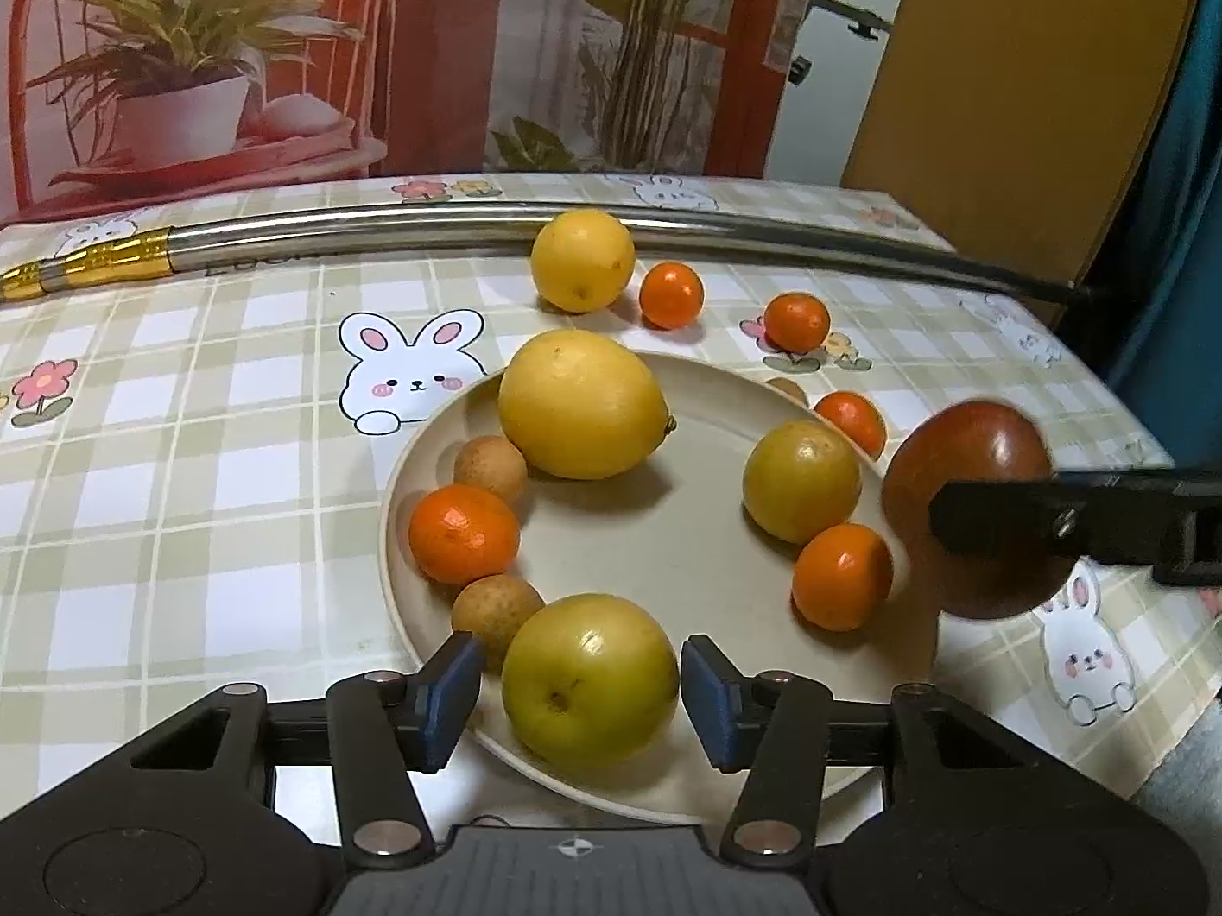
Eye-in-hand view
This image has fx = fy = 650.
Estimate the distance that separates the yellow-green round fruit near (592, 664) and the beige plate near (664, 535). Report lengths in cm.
Approximately 10.7 cm.
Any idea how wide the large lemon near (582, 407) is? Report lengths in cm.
About 5.4 cm, judging by the image.
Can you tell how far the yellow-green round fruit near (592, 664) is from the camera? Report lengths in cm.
Around 13.9 cm.
